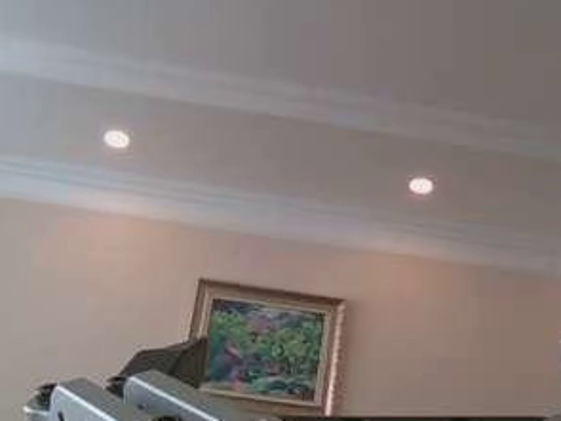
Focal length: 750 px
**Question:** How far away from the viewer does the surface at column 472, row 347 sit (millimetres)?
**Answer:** 3844 mm.

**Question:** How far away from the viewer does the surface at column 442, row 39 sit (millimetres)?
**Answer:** 2699 mm.

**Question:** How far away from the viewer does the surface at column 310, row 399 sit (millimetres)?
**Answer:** 3717 mm.

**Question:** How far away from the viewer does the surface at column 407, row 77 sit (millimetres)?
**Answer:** 2983 mm.

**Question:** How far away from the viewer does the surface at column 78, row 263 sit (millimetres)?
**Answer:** 3902 mm.

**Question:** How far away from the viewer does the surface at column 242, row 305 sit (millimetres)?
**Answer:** 3862 mm.

